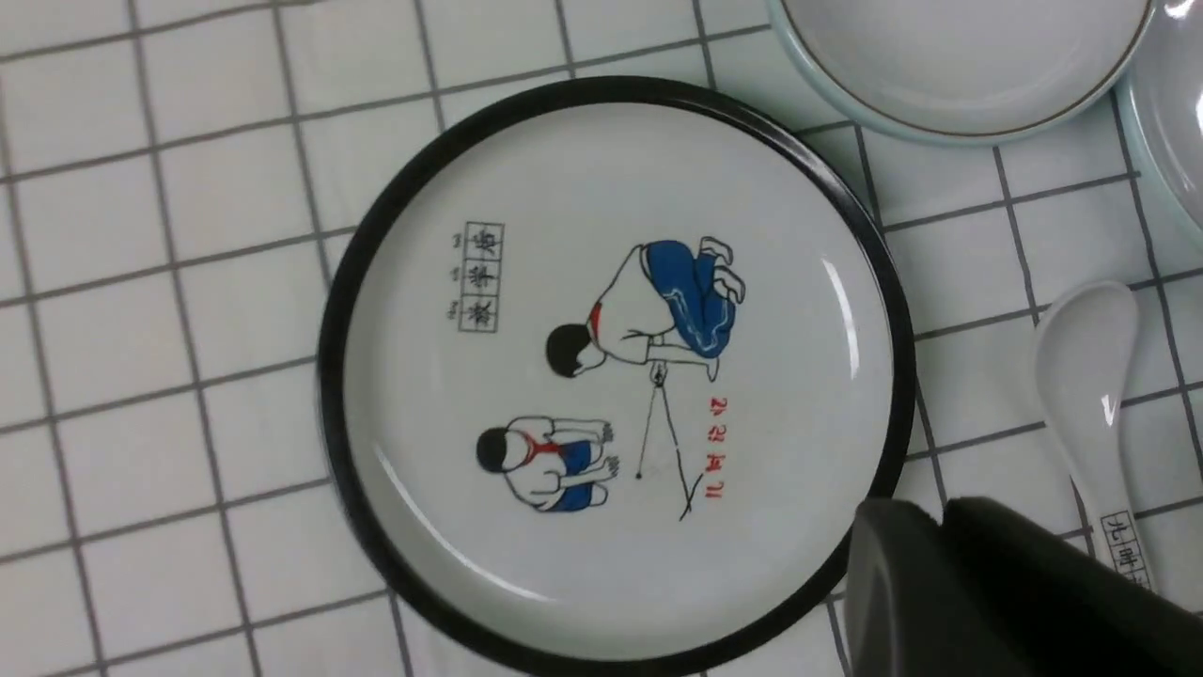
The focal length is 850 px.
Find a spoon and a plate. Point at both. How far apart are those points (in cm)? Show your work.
Spoon: pixel (1092, 318), depth ≈ 27.9 cm
Plate: pixel (616, 351), depth ≈ 28.0 cm
Difference in the image plane ≈ 15.6 cm
Depth difference = 28.0 - 27.9 = 0.1 cm
Straight-line distance = sqrt(difference in the image plane^2 + depth difference^2) = sqrt(15.6^2 + 0.1^2) = 15.6 cm
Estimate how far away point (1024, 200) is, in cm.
29.8
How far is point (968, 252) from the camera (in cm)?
29.6
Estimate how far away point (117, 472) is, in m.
0.273
